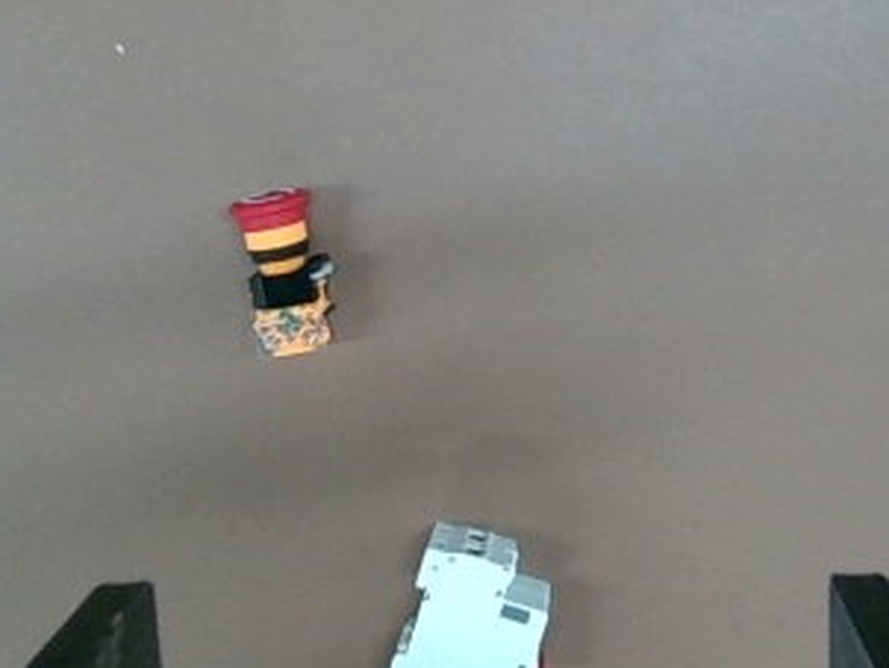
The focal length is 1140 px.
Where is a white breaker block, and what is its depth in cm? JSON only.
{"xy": [469, 616], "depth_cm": 54.8}
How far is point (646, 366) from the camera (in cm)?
57.2
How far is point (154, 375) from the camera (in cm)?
57.7
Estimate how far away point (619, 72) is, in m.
0.560
